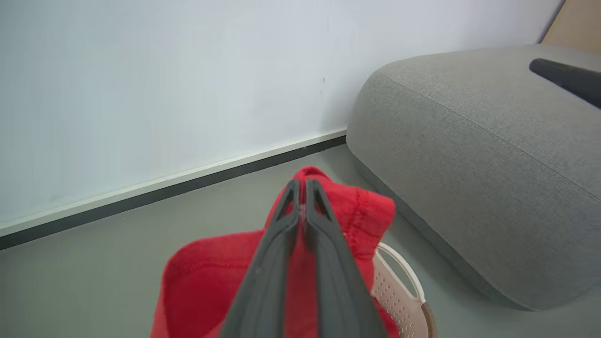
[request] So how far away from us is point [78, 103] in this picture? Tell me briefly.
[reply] Point [78, 103] has a depth from the camera of 40.2 centimeters.
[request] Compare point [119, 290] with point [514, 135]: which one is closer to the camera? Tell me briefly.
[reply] Of point [119, 290] and point [514, 135], the camera is closer to point [514, 135].
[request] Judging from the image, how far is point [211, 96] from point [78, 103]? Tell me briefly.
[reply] Point [211, 96] and point [78, 103] are 24.8 centimeters apart.
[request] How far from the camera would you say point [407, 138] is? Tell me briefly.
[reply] Relative to the camera, point [407, 138] sits at a depth of 46.1 centimeters.
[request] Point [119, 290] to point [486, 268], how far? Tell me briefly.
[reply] Going straight from point [119, 290] to point [486, 268] covers 70.6 centimeters.
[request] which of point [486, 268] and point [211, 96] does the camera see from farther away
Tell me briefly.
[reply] Of the two, point [486, 268] and point [211, 96], the farther is point [211, 96].
